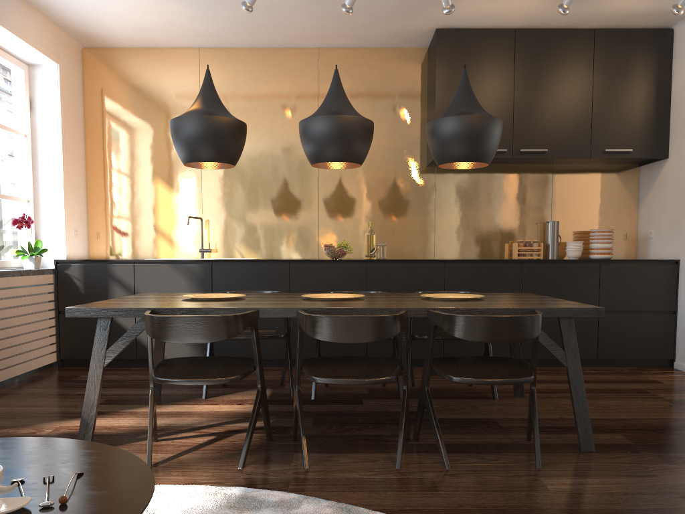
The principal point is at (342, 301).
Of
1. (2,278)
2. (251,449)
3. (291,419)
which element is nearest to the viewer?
(251,449)

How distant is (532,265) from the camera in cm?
478

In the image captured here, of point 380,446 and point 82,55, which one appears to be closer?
point 380,446

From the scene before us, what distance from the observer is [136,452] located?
277 centimetres

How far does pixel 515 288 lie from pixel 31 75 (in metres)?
4.35

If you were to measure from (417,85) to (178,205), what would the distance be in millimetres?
2440

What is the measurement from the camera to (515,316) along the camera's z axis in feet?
8.07

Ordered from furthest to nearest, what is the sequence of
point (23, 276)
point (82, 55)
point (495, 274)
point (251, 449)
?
point (82, 55) → point (495, 274) → point (23, 276) → point (251, 449)

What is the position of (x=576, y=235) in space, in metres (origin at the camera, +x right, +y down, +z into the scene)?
(2.17, -0.61, 5.47)

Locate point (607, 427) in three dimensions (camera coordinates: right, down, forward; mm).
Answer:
(1418, 676, 3162)

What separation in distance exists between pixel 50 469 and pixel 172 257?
4421mm

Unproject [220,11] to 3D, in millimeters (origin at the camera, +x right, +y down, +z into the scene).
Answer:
(-937, -2227, 4538)

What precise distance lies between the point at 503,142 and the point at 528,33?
0.90m

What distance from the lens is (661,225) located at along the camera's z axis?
16.6ft

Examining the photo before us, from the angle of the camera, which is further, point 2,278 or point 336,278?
point 336,278

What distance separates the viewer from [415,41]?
517cm

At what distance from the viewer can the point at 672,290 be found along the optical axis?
4.80 meters

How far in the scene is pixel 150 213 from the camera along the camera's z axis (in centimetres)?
545

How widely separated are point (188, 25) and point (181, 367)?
3337mm

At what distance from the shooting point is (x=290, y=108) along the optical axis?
538 centimetres

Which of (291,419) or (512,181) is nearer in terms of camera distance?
(291,419)

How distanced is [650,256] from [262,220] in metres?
3.49

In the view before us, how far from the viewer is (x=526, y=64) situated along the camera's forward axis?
192 inches
